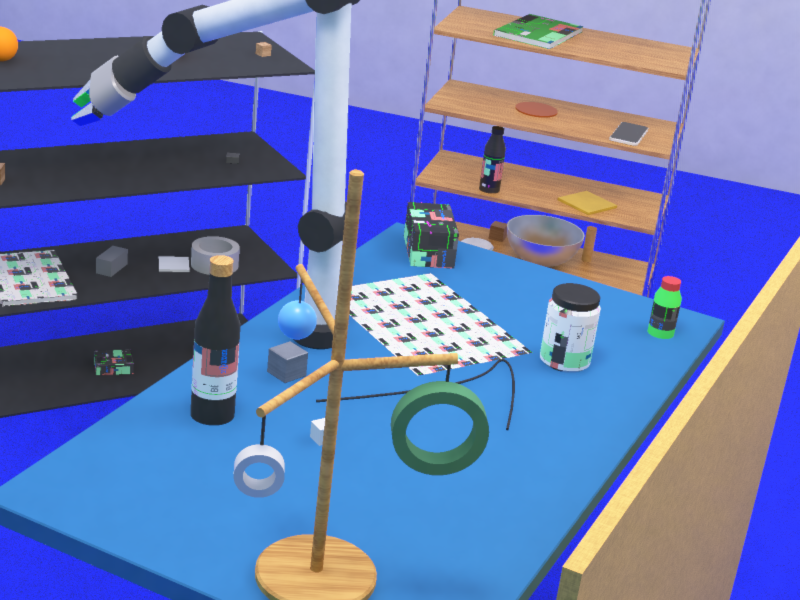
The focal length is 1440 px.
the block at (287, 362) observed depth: 2.0 m
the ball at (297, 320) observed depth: 1.6 m
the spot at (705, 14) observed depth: 3.4 m
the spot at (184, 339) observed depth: 3.5 m
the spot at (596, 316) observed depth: 2.2 m
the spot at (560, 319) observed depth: 2.1 m
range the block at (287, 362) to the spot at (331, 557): 0.4 m
